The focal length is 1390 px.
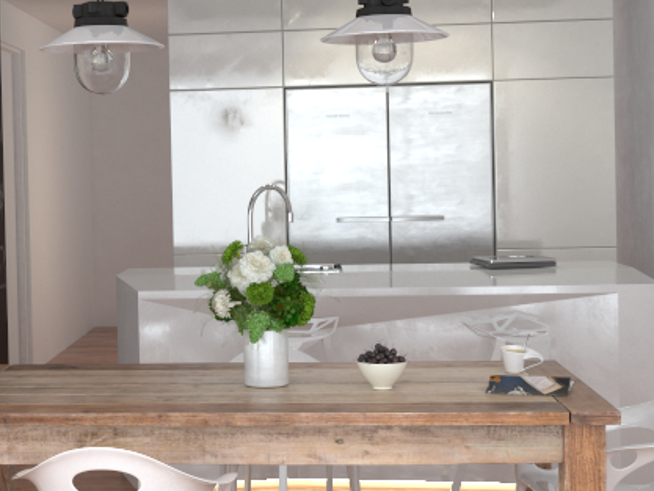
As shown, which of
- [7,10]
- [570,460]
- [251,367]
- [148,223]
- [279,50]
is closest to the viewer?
[570,460]

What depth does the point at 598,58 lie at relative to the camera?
25.3 feet

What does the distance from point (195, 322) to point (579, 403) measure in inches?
94.6

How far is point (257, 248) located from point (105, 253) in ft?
27.5

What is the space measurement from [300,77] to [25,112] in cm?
259

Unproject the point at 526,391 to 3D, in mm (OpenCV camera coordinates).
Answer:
(542, 401, 3966)

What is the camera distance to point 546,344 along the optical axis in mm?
5542

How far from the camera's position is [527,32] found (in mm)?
7692

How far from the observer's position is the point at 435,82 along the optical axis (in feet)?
25.3

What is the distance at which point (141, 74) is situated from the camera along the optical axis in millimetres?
12243

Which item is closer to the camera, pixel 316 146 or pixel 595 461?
pixel 595 461

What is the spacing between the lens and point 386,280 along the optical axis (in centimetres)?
605

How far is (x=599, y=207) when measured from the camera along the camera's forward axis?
25.4 ft

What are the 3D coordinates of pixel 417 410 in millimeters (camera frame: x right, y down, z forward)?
(232, 427, 3697)

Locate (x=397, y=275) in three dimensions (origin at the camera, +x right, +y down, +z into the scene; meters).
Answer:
(0.30, 0.13, 6.19)

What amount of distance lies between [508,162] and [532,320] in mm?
2124

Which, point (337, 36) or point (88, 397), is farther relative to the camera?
point (337, 36)

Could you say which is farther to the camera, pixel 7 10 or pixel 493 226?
pixel 7 10

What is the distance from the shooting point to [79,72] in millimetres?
4037

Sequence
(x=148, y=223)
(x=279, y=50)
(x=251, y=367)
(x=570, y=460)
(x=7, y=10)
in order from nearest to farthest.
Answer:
(x=570, y=460) < (x=251, y=367) < (x=279, y=50) < (x=7, y=10) < (x=148, y=223)

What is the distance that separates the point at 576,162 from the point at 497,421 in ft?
14.0

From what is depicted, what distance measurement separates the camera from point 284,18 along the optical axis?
7668 millimetres

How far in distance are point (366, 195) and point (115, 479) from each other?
234 centimetres
